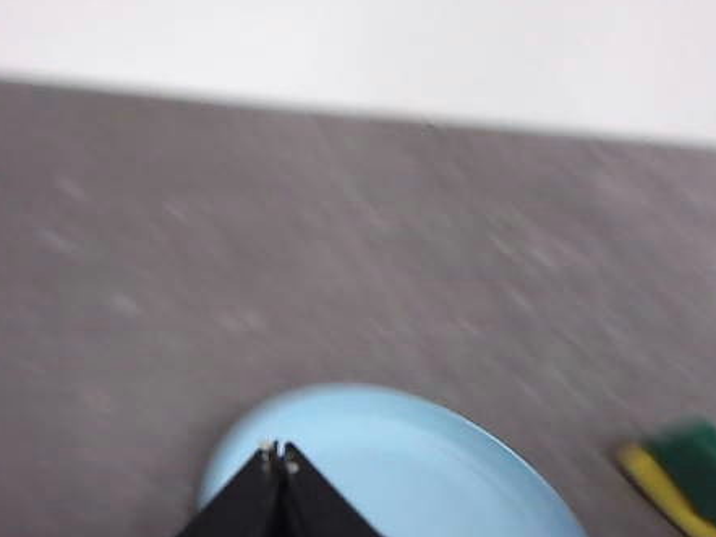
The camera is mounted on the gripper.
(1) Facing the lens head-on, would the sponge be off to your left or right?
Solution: left
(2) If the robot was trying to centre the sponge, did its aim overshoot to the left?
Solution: yes
